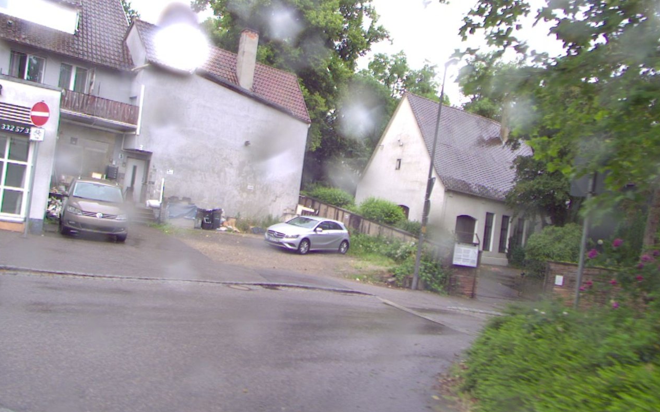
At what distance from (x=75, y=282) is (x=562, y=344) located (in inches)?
294

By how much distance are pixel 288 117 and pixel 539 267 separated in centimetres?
1462

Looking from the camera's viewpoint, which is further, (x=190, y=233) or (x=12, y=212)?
(x=190, y=233)

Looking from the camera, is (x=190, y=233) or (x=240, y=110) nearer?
(x=190, y=233)

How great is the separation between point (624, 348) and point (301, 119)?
25.8 metres

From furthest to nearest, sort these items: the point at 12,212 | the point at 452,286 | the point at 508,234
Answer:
the point at 508,234
the point at 452,286
the point at 12,212

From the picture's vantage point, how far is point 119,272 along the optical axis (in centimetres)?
1045

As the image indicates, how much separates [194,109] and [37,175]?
12.7m

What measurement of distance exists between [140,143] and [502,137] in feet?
84.2

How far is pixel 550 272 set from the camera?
839 inches

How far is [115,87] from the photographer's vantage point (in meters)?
24.7

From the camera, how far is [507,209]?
32031 mm

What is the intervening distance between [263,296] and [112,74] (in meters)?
18.1

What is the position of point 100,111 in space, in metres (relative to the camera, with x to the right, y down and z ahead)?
(-10.42, -4.15, 23.26)

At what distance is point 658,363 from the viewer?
3.78m

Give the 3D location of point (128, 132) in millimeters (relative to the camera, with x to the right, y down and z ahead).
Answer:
(-9805, -3439, 24903)

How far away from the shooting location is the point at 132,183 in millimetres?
25632

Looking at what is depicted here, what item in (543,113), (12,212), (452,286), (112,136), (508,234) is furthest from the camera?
(508,234)

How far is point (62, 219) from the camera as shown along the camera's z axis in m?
16.8

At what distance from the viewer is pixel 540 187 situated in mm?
28597

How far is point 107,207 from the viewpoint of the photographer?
49.3 feet

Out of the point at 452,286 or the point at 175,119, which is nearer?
the point at 452,286

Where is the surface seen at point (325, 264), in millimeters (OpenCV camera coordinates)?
(-186, 2044, 18669)
